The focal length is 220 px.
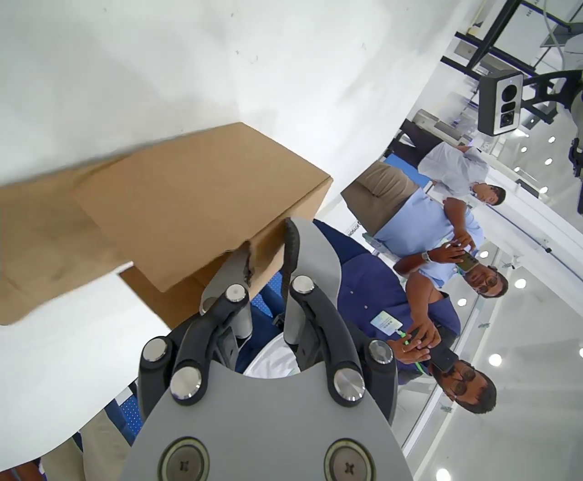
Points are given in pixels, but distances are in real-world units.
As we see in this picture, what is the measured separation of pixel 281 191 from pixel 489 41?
4.207 feet

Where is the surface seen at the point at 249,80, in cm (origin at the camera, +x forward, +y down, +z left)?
(14.1, -10.2, 1.9)

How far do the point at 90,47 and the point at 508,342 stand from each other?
5.08 meters

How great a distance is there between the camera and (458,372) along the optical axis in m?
0.96

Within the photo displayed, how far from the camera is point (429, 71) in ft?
1.39

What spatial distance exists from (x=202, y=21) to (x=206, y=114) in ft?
0.15

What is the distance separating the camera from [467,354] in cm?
336.5

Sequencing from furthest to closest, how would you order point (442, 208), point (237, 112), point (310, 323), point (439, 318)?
point (442, 208) > point (439, 318) > point (237, 112) > point (310, 323)

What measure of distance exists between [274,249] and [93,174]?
9.9 centimetres

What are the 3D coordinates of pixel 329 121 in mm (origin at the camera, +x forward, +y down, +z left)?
(259, -137, -61)

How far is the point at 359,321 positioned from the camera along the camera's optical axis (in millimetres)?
1047

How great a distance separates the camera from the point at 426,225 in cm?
109.8

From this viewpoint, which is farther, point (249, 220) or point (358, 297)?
point (358, 297)

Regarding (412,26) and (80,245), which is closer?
(80,245)

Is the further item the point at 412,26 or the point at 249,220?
the point at 412,26

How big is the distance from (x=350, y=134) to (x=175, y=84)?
29.2 cm

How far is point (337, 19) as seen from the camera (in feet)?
0.52

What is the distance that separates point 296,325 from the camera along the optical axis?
8.6 centimetres

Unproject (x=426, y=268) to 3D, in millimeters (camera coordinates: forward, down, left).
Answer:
(1139, 183, -801)

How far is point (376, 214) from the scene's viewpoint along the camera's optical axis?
47.78 inches

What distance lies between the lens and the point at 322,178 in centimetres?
13.5

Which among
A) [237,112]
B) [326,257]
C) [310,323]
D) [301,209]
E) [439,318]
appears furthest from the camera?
[439,318]

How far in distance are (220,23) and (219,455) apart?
6.60 inches
